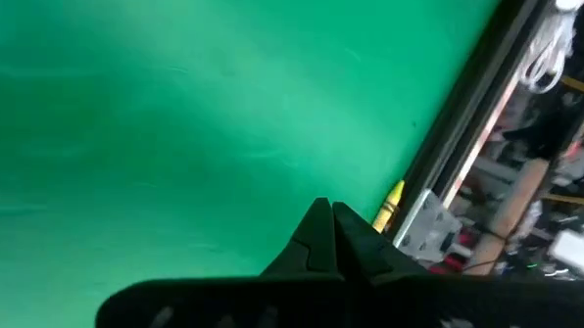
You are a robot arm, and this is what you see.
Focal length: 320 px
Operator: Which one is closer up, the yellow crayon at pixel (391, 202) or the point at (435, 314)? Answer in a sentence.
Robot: The point at (435, 314) is closer to the camera.
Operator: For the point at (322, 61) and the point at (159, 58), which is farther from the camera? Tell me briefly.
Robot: Farther: the point at (322, 61)
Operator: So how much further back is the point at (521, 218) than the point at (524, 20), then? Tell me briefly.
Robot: 120.6 centimetres, approximately.
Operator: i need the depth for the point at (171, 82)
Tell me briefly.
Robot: Approximately 10.7 centimetres.
